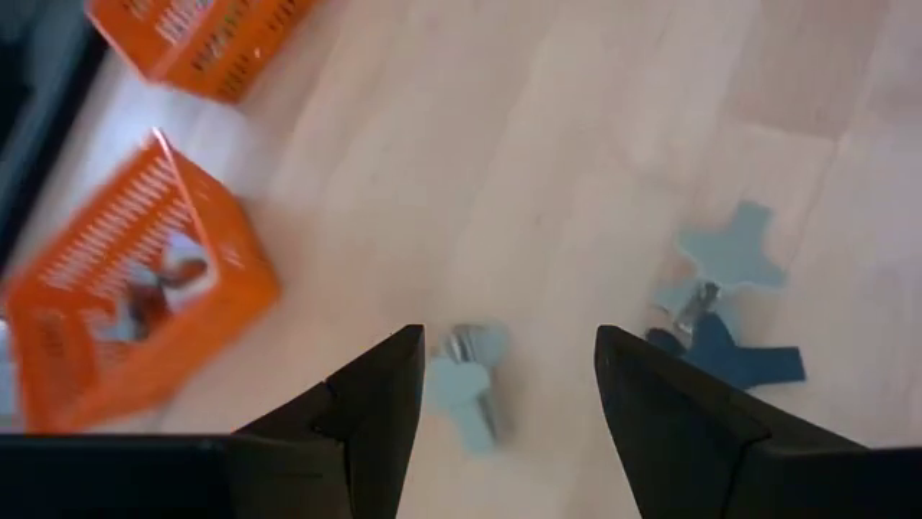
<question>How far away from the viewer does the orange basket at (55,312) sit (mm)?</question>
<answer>about 292 millimeters</answer>
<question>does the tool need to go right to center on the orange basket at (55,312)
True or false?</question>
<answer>false</answer>
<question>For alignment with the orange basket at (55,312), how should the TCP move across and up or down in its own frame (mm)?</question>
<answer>271 millimeters to the left, then 73 millimeters down</answer>
